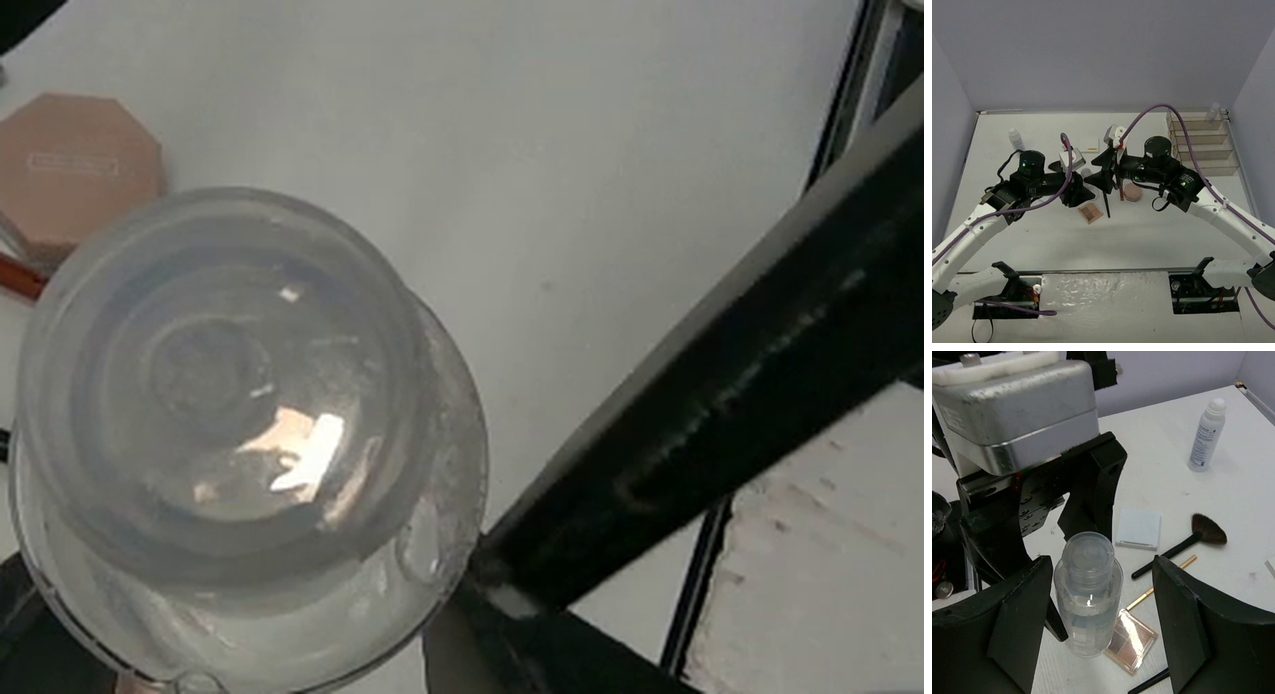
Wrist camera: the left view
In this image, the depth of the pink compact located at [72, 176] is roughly 14.9 in.
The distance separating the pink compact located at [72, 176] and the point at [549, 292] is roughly 7.7 in.
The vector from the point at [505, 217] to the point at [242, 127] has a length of 4.6 in.
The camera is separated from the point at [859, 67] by 21.7 in.
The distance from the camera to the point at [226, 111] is 17.3 in.
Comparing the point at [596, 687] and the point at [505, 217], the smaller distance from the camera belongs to the point at [596, 687].
